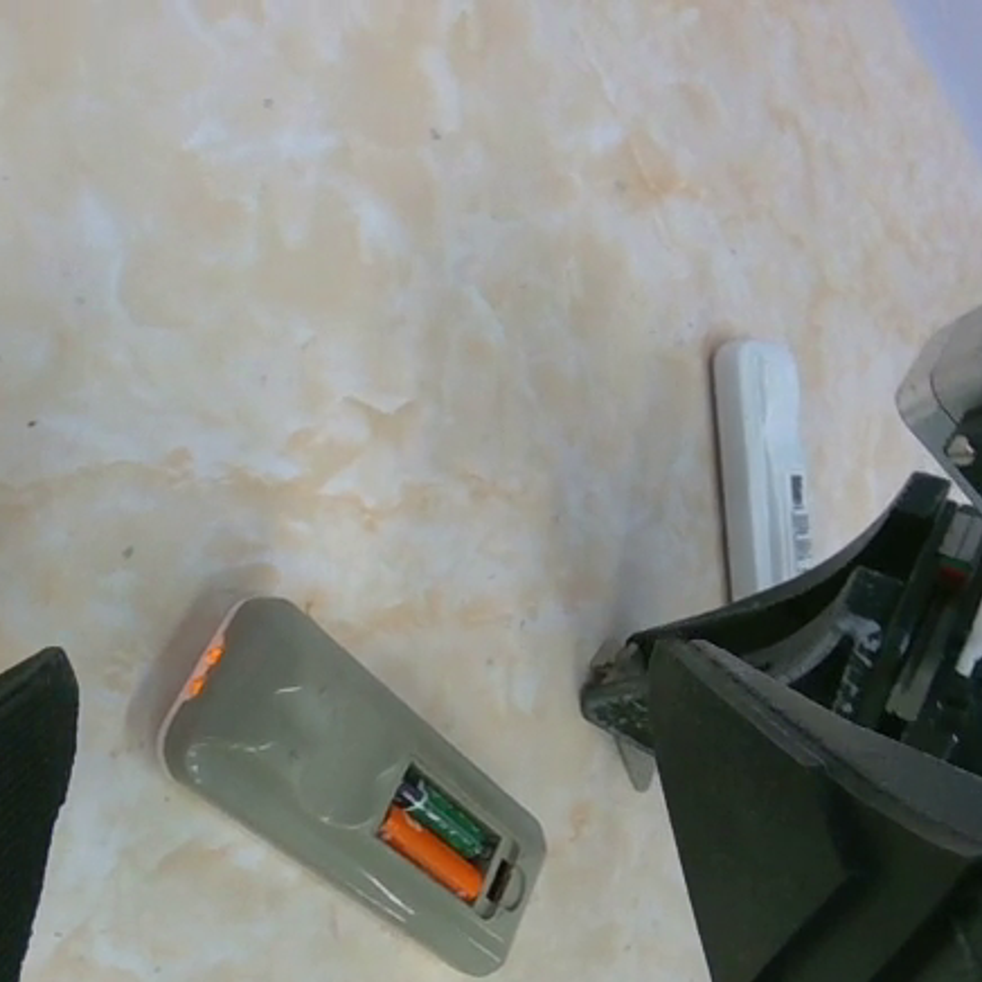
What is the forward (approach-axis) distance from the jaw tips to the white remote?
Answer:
7.8 inches.
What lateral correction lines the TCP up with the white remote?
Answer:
Probably 6.2 inches to the right.
